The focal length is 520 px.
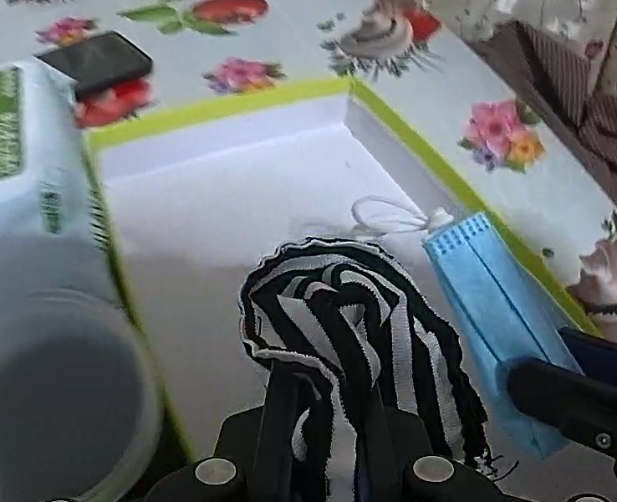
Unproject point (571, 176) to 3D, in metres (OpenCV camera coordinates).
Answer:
(0.153, -0.043, 0.269)

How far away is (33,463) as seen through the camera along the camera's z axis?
11.5 cm

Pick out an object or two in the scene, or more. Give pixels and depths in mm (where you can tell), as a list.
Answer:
- grey-lidded tub (53, 415): 124 mm
- mask (496, 331): 151 mm
- phone (99, 59): 325 mm
- black-and-white striped cloth (345, 315)

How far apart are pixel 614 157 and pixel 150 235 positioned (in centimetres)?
55.2

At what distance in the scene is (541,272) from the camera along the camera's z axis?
7.94 inches

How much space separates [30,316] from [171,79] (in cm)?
23.9

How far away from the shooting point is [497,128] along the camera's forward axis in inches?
11.79

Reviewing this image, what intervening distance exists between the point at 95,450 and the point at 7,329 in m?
0.046

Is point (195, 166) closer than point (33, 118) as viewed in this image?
No

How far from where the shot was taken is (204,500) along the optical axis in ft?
0.237

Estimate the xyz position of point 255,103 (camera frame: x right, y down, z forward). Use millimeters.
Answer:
(-28, -79, 266)

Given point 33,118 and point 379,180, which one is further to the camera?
point 379,180

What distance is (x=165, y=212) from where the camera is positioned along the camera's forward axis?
9.59 inches

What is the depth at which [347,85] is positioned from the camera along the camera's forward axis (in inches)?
11.24

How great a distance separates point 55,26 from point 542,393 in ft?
1.471

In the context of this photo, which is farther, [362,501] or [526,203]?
[526,203]

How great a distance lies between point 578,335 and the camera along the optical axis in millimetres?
150

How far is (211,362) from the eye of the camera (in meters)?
0.196
